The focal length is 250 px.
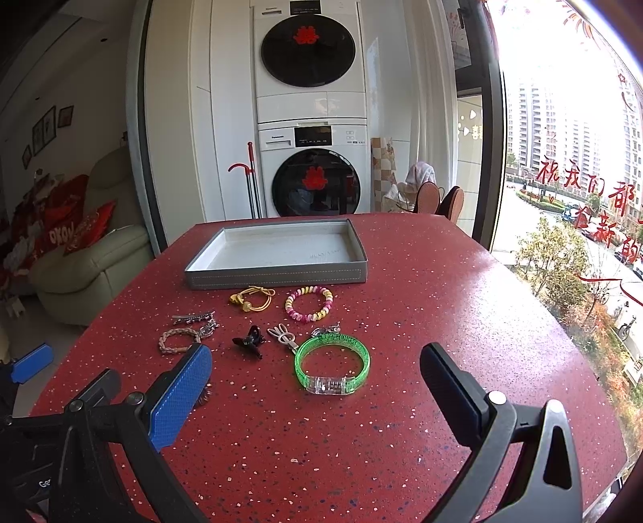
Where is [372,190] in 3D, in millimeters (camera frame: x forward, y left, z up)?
(1383, -343, 497)

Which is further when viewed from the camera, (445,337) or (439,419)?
(445,337)

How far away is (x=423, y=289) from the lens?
35.3 cm

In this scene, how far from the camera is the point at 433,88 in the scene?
2.857 feet

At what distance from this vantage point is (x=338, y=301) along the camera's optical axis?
341 mm

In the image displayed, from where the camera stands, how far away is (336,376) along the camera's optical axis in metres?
0.231

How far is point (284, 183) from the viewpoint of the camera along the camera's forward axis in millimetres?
1313

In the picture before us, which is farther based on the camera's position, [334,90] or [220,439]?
[334,90]

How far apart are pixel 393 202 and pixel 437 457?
1.147 metres

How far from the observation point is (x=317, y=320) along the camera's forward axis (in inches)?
12.14

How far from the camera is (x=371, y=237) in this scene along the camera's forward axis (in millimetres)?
537

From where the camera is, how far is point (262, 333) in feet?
0.956

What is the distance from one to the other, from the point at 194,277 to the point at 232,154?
1.150 m

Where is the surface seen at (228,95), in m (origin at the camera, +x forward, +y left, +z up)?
(1.058, 0.489, 1.009)

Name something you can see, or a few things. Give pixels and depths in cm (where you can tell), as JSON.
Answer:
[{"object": "bright window", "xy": [571, 181]}, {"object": "pale beige bow-shaped clip", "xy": [283, 336], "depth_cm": 28.0}, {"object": "clear clasp", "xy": [327, 386]}]

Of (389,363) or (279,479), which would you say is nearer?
(279,479)

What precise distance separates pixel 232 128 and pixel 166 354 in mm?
1327

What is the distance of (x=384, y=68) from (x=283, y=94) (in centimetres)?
67.7
